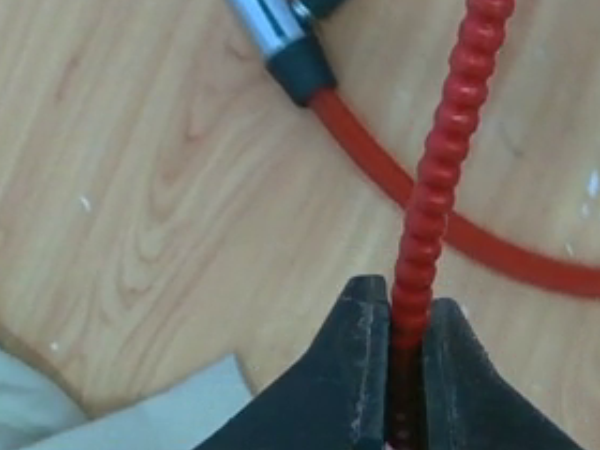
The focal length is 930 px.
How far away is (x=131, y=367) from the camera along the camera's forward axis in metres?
0.411

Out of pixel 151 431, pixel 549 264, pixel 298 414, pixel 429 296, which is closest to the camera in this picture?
pixel 298 414

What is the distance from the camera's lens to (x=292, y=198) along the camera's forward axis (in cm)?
38.6

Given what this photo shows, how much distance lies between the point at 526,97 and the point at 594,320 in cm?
8.9

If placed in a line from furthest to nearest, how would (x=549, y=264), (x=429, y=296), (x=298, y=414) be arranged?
(x=549, y=264)
(x=429, y=296)
(x=298, y=414)

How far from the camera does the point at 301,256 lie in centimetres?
38.4

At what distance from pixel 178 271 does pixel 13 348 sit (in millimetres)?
88

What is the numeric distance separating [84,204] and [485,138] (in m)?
0.180

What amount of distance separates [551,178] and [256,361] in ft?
0.466

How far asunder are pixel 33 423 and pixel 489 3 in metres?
0.340

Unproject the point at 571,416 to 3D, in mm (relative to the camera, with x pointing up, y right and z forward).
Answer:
(-72, 103, 343)

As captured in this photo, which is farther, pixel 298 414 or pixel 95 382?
pixel 95 382

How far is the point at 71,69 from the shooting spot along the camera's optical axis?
0.427 metres

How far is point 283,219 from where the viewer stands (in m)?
0.387

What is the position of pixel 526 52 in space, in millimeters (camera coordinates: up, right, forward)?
(67, 89, 352)

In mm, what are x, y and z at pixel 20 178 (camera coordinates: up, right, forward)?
(21, -124, 434)

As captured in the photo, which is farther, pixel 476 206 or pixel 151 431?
pixel 151 431

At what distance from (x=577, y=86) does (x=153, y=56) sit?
7.22 inches

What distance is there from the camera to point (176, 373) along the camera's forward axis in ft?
1.323

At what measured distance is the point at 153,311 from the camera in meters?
0.408

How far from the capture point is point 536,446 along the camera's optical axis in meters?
0.083

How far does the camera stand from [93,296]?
419mm

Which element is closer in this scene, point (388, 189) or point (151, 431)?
point (388, 189)
